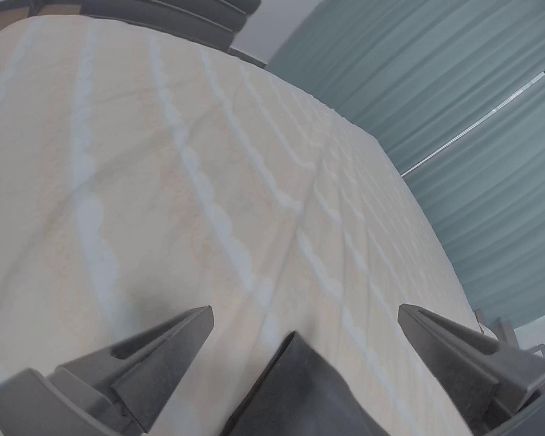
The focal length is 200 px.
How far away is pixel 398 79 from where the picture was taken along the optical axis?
1.036 meters

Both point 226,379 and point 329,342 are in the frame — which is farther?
point 329,342

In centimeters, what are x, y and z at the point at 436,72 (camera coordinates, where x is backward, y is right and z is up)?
(-85.1, 106.7, 99.2)

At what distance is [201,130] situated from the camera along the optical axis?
0.169 metres

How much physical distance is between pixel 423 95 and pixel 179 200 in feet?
5.208

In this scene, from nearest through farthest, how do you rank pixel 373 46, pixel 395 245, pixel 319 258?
pixel 319 258, pixel 395 245, pixel 373 46

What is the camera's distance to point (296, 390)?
3.82 inches

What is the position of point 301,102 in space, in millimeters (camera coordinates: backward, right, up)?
(-411, 59, 266)

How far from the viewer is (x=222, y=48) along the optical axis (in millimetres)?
1318

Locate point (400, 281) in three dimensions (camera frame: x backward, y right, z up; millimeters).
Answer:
(-270, 203, -106)

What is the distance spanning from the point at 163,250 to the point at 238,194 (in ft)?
0.240

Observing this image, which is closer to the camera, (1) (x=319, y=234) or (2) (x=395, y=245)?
(1) (x=319, y=234)

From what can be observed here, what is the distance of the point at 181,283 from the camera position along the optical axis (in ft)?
0.335

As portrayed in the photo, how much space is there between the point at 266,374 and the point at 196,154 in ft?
0.532

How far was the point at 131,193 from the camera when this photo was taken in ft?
0.351

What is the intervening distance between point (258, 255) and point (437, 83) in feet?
5.287

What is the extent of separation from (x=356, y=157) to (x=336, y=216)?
0.308m

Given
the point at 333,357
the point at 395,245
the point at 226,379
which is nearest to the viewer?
the point at 226,379

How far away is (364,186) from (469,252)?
139.0 centimetres

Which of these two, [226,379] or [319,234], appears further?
[319,234]

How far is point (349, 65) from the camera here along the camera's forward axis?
1.224m

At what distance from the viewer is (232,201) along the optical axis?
153 mm

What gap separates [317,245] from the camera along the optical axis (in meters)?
0.188
